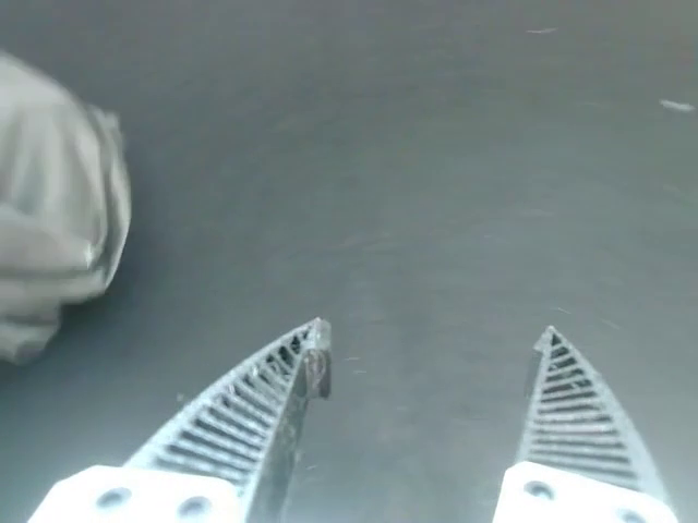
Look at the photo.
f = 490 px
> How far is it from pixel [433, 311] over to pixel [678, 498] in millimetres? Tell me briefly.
176 mm or so.
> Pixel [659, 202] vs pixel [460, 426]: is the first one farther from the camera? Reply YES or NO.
YES
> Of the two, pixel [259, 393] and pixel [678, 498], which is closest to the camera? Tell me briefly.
That's pixel [259, 393].
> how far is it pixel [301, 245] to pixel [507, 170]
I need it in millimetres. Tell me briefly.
Around 151 mm.
